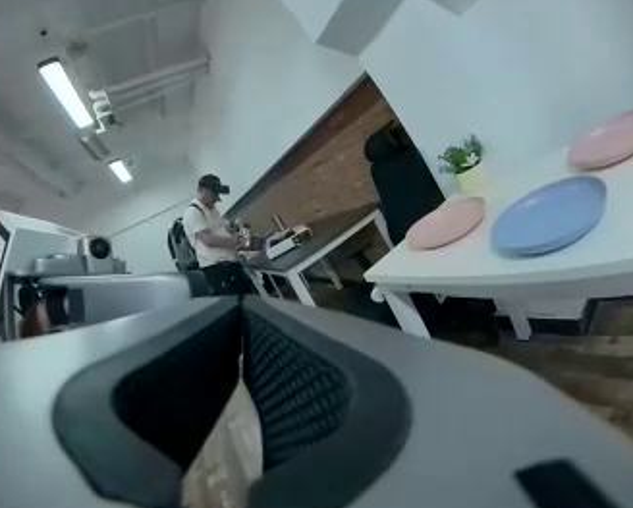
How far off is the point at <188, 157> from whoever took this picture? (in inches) Close to 197.9 in.
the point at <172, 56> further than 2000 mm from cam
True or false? true
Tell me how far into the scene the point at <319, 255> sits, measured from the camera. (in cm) Approximately 180.0 cm.
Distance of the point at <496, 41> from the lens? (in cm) That's 85.7 cm.
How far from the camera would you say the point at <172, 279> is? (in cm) Approximately 15.4 cm.
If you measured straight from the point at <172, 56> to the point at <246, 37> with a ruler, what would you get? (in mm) I get 1347 mm.
